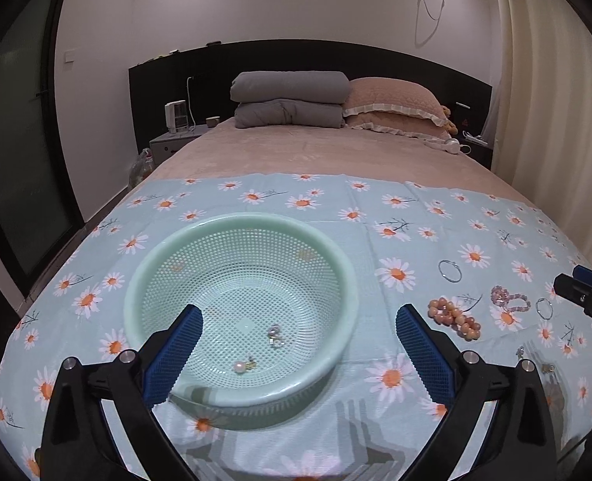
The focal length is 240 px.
- Which is the more distant of point 116,313 and point 418,383?
= point 116,313
- Distance to point 484,116 exceeds distance to point 354,225 by how much (mm)?
= 965
- Work out how far point 207,54 is from the camera's viewpoint. (Unit: mm)
= 1259
